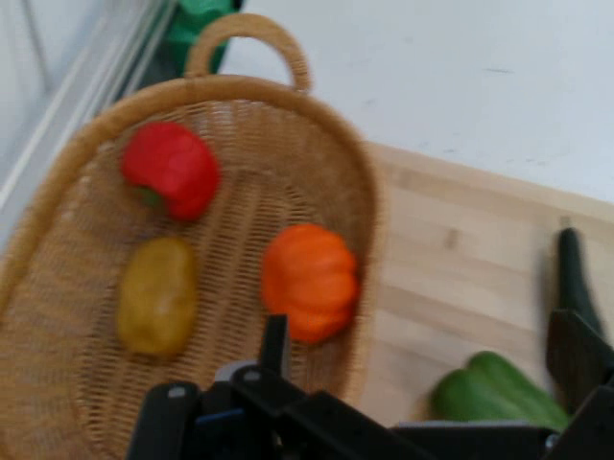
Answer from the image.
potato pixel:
155,296
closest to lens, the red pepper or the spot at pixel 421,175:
The red pepper.
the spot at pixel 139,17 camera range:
70.5 centimetres.
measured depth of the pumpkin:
38.3 centimetres.
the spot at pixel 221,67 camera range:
61.3 centimetres.
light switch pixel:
Not in the image.
